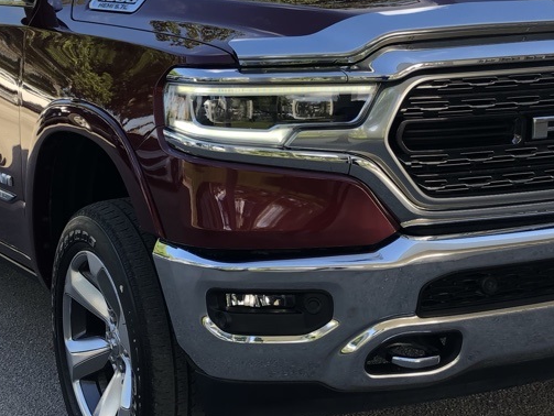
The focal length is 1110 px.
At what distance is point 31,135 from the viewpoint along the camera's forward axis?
377 centimetres

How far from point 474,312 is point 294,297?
46cm

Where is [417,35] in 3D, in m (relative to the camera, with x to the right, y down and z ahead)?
(0.35, -0.43, 2.76)

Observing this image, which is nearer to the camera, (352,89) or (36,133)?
(352,89)

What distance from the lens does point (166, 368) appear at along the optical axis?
3.07m

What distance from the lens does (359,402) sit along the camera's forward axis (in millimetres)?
2936

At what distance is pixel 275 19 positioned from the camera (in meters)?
2.93

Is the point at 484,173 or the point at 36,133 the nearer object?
the point at 484,173

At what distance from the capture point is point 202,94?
9.27ft

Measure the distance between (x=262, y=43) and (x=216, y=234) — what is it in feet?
1.63

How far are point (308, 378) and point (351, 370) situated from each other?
11 centimetres

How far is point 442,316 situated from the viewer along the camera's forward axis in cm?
280

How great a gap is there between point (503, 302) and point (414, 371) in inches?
11.4

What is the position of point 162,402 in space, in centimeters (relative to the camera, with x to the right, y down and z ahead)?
(-32, 54, 311)

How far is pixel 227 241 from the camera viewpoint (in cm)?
280

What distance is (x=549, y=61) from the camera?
113 inches

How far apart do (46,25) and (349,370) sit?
1.73 meters

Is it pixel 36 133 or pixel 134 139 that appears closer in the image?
pixel 134 139

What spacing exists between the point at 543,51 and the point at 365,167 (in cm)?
57

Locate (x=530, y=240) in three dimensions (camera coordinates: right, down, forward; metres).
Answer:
(0.64, 0.08, 2.84)

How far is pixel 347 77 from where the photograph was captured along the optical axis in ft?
8.96
